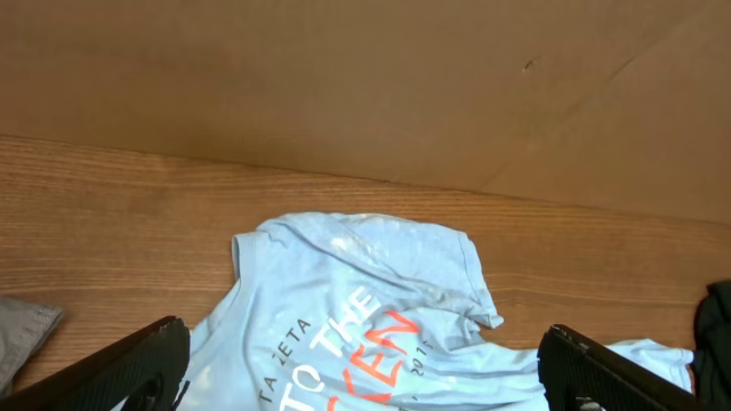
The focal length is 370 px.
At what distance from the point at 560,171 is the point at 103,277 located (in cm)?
57.9

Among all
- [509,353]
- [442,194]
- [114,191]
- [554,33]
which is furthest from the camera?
[442,194]

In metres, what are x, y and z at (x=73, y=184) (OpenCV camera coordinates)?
(-0.318, -0.024, 0.396)

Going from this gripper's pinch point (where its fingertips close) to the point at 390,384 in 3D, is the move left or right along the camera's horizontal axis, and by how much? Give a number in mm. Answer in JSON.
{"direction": "right", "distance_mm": 25}

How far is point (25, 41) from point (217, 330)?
0.966 ft

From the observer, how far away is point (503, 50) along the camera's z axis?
0.330m

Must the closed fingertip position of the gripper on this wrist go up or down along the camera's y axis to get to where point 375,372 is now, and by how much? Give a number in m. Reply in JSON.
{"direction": "down", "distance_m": 0.144}

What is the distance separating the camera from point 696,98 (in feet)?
1.330

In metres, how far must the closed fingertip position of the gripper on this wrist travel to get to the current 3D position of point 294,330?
0.323

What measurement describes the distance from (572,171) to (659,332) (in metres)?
0.286

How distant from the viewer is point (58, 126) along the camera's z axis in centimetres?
38.9

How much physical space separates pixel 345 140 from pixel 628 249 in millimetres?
535

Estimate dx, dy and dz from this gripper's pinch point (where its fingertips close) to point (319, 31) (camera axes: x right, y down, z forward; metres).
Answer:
(-0.038, -0.176, 0.205)

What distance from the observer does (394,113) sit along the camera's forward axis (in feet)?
1.306

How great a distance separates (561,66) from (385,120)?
179mm

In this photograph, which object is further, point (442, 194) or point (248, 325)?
point (442, 194)

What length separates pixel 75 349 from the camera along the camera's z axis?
0.328 m

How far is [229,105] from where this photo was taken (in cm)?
37.3

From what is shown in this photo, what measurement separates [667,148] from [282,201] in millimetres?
516

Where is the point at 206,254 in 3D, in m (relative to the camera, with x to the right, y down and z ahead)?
(-0.177, 0.052, 0.405)

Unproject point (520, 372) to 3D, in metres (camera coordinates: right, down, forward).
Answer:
(0.188, 0.205, 0.455)

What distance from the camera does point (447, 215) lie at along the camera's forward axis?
540 millimetres

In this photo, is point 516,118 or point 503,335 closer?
point 516,118

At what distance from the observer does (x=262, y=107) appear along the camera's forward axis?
1.244 ft

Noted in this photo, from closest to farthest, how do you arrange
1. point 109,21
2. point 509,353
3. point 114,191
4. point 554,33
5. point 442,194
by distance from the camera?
point 109,21 → point 554,33 → point 114,191 → point 509,353 → point 442,194

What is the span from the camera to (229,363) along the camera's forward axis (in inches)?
14.07

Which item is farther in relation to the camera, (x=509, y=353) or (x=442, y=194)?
(x=442, y=194)
